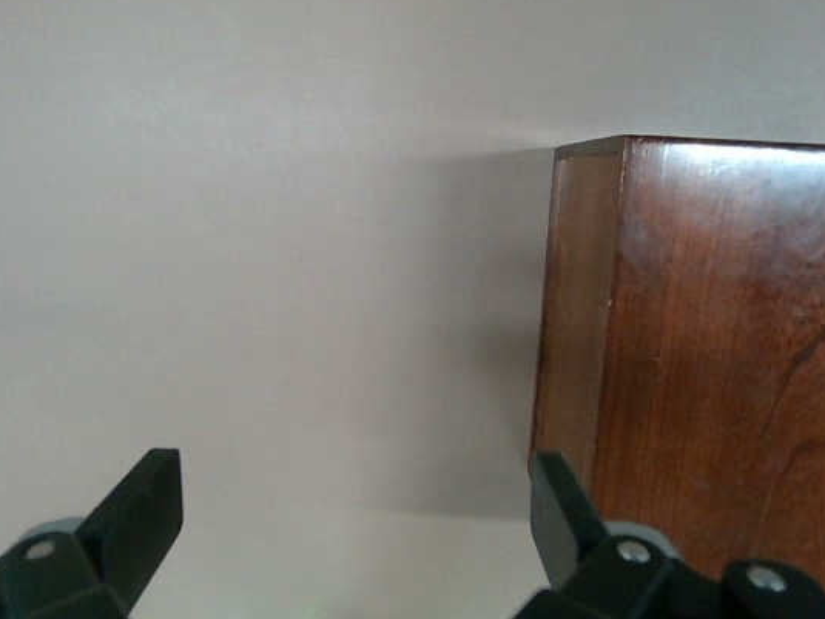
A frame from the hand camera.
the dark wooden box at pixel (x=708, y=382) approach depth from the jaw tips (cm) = 24.4
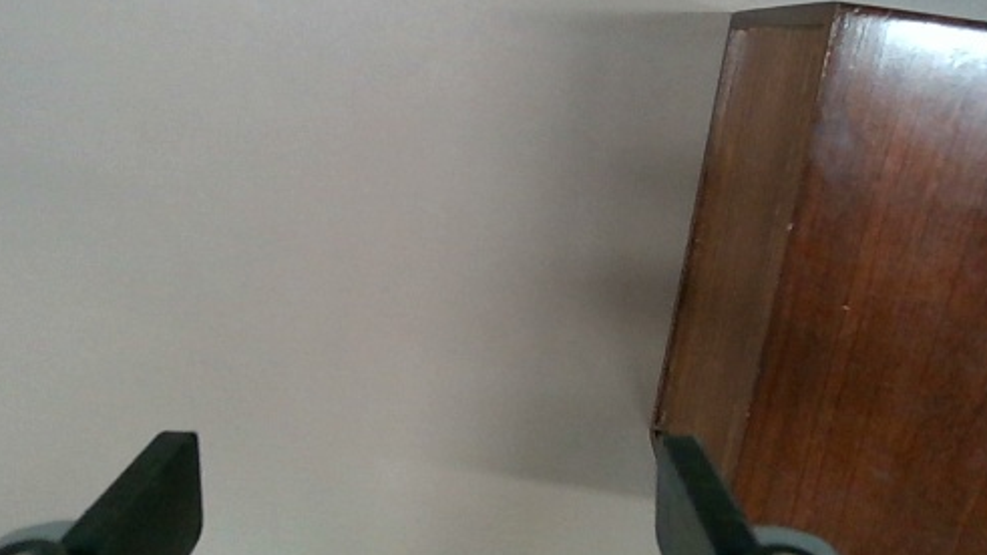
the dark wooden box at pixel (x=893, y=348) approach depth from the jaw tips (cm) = 23.5
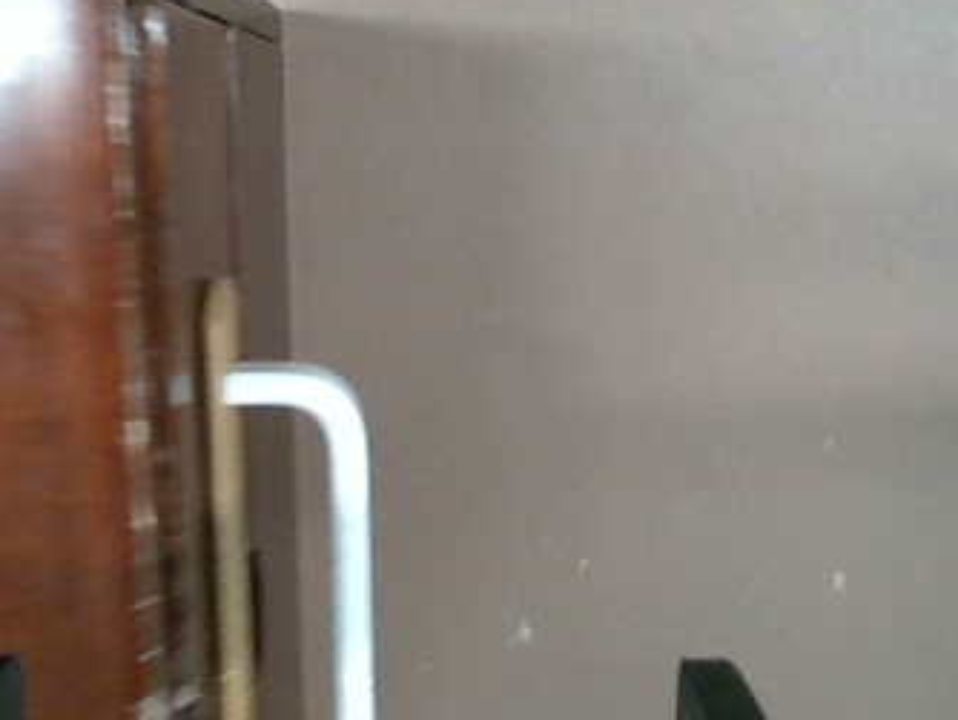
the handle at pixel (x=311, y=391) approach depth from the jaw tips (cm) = 8.8
